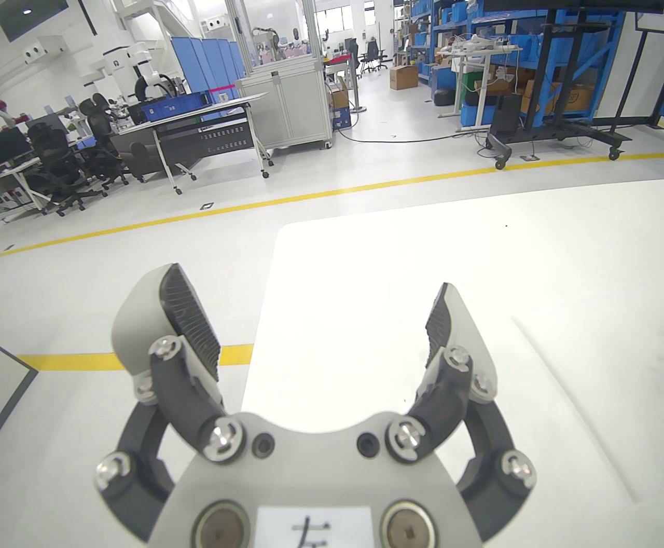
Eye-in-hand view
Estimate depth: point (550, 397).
23 cm
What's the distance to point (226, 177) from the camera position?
289 cm
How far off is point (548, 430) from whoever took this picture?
22 cm
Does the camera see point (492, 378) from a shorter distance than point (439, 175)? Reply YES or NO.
YES
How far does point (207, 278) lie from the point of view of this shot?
160 cm
